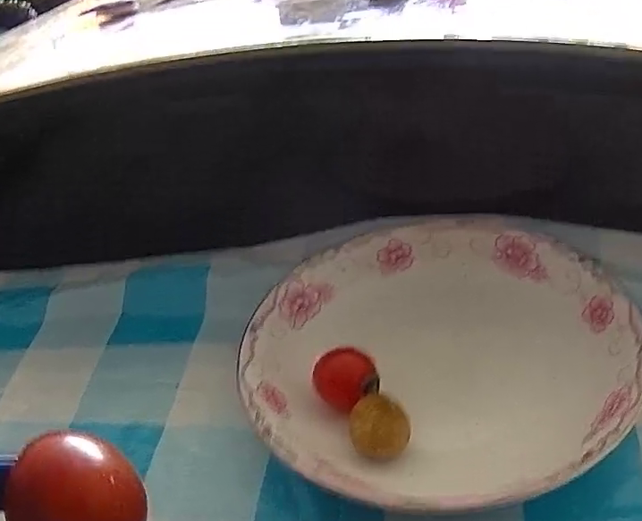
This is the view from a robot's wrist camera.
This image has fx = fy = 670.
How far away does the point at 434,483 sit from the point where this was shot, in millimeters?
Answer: 248
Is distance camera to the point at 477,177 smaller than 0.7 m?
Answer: Yep
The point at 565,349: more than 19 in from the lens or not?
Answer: Nope
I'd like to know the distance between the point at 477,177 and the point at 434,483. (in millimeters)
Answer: 172
